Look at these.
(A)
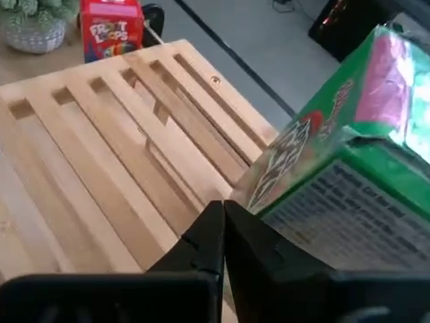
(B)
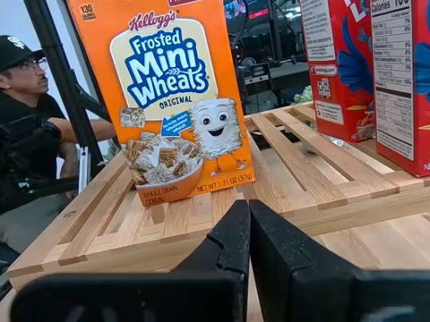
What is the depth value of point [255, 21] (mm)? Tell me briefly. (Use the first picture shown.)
2468 millimetres.
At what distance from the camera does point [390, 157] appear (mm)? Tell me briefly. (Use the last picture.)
Estimated at 166 millimetres.
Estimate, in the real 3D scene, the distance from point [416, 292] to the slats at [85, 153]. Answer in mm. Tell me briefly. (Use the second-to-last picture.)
~175 millimetres
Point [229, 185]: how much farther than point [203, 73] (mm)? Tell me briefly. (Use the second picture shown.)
by 24 millimetres
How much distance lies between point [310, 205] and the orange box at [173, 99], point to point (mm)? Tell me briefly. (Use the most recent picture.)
Looks like 94 millimetres.
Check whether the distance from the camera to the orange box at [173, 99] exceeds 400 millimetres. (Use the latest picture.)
No
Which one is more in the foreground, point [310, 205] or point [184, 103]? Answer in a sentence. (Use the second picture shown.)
Point [310, 205] is closer to the camera.
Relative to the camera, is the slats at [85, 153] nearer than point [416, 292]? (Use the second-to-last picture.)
No
